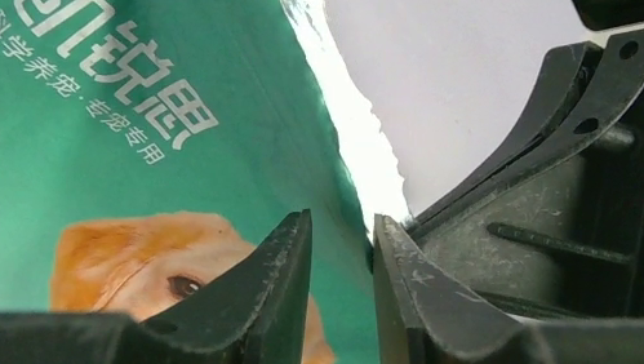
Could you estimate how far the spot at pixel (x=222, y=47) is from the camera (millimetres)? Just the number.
138
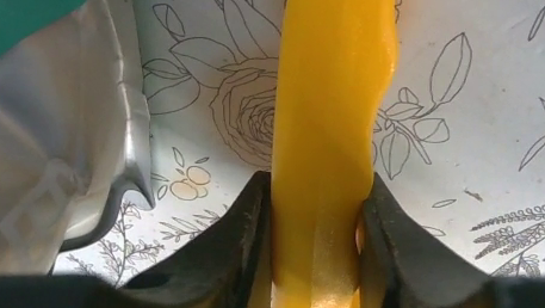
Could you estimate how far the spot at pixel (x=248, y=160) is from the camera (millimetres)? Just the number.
158
